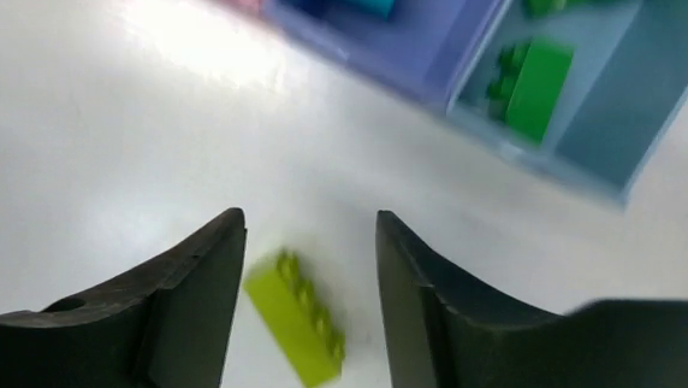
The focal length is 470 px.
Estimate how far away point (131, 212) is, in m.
0.251
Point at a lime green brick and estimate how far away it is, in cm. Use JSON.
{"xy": [304, 331], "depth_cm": 22.1}
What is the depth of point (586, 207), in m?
0.238
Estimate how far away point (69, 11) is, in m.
0.241
